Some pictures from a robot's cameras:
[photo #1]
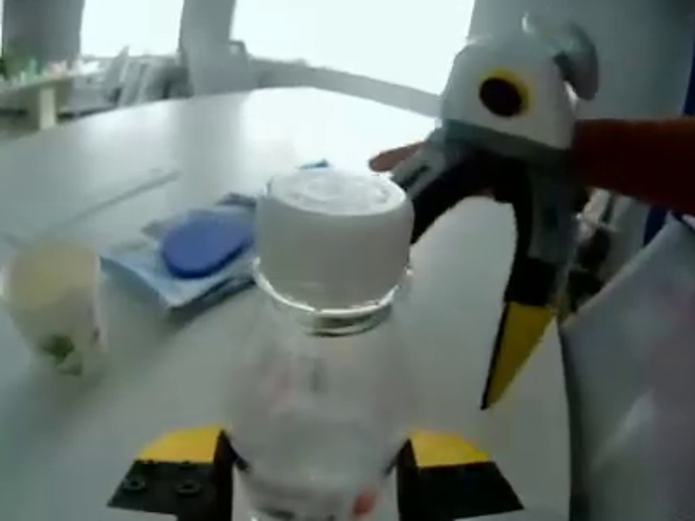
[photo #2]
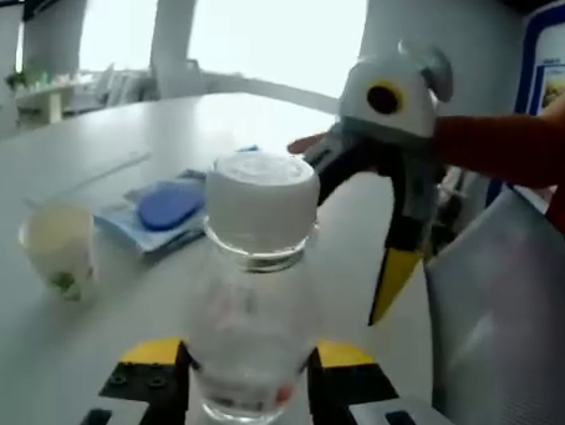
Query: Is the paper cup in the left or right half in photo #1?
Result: left
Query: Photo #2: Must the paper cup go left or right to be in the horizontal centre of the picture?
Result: right
